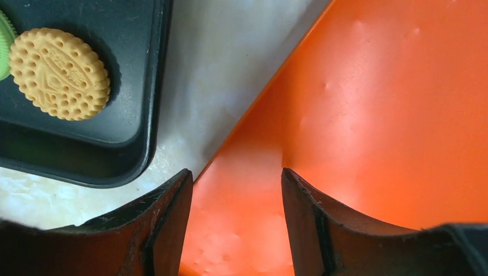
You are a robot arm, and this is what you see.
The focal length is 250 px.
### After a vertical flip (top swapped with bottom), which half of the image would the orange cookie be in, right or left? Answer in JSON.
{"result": "left"}

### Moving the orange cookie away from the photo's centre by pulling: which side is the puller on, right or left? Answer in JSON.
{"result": "left"}

